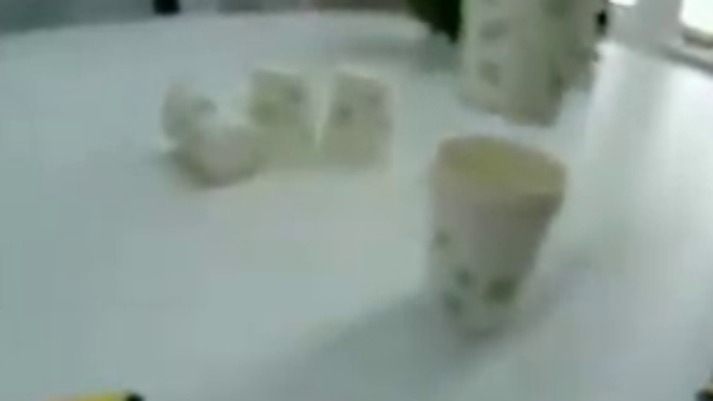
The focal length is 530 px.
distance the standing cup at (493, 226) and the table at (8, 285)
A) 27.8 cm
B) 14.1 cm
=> A
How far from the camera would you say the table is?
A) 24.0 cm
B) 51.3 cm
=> A
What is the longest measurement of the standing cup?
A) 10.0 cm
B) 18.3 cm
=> A
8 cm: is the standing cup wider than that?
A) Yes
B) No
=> B
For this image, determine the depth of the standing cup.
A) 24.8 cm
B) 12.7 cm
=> A
